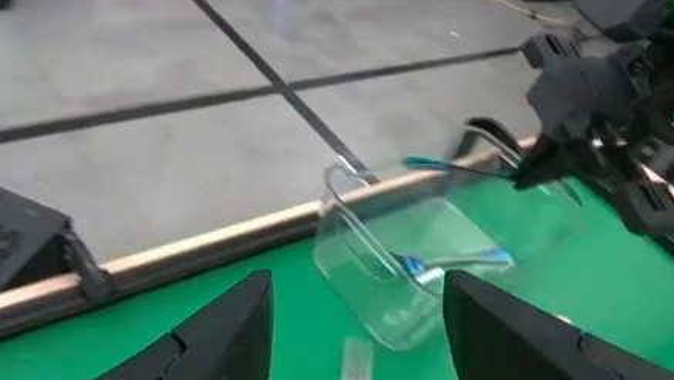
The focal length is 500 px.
### I need the actual distance from pixel column 187, row 166 to pixel column 252, row 65, not the on-screen one. Tell me briefly.
Close to 0.82 m.

### closer one? pixel column 187, row 166 / pixel column 370, row 254
Tell me briefly.
Pixel column 370, row 254 is closer.

### For this photo, is pixel column 252, row 65 or pixel column 481, row 218 closer to the camera? Tell me briefly.
Looks like pixel column 481, row 218.

### So how far away from us is pixel column 417, row 31 in this picture? Tell me briefly.
3.29 m from the camera.

